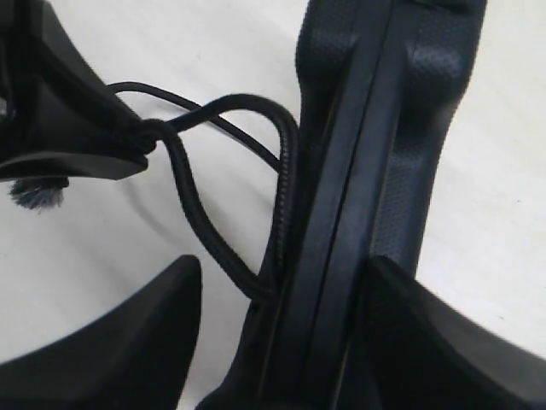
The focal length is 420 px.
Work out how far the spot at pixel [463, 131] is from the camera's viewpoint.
13.5 inches
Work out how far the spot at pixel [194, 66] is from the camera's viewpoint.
13.8 inches
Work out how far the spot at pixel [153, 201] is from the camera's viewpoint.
13.1 inches
